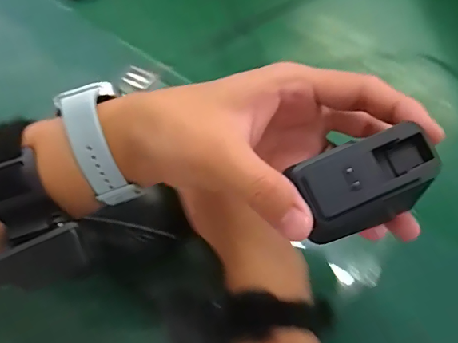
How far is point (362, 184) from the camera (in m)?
0.203
